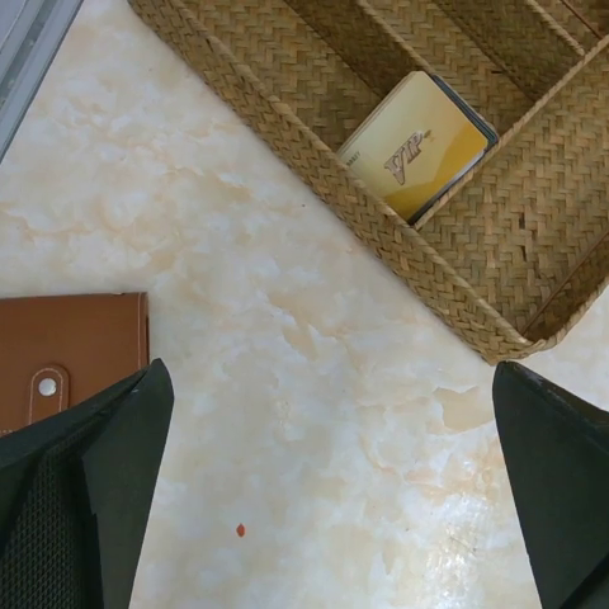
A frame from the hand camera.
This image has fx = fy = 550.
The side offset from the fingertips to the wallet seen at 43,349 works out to 16.1 centimetres left.
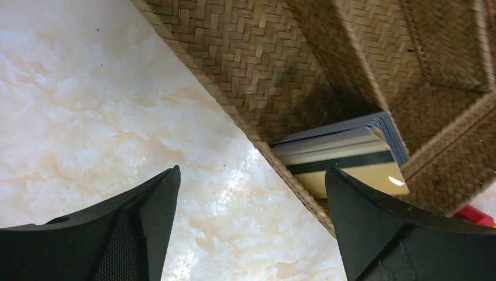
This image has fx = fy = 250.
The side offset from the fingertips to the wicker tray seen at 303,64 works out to 4.2 centimetres right.
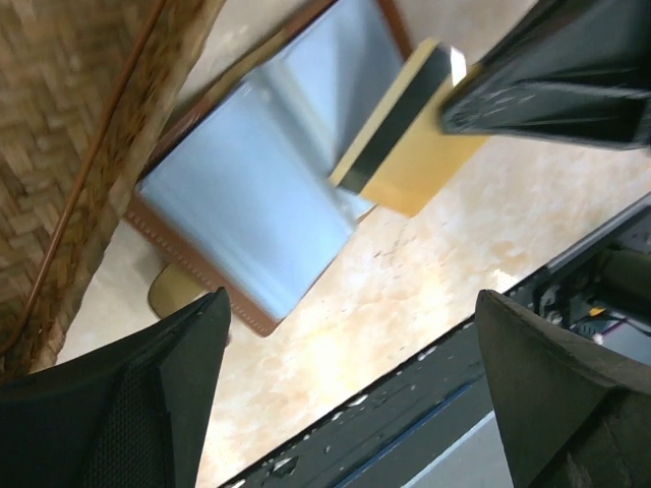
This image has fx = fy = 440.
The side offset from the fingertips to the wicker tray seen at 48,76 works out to 10.5 centimetres left.
